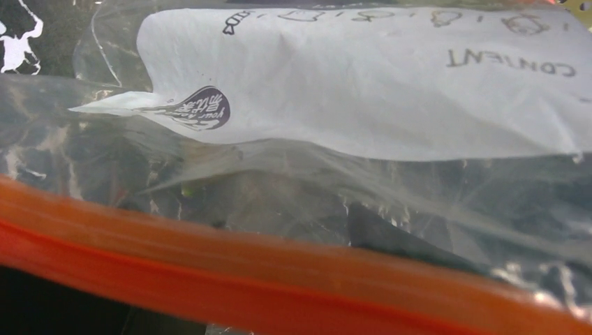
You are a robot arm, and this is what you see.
Q1. From where this photo was taken, how far away is pixel x=38, y=140 in mm?
A1. 156 millimetres

Q2. In this picture, how far from the camera is pixel x=25, y=97 in mm?
A2. 154 millimetres

Q3. What's the range from the camera to pixel x=22, y=28 in mm?
A3. 152 millimetres

Q4. Checking: how far is pixel x=22, y=85 from pixel x=22, y=28 in mm?
A4. 29 millimetres

Q5. Based on this photo, what's the distance between pixel x=59, y=45 and pixel x=38, y=140 in mm?
A5. 52 millimetres

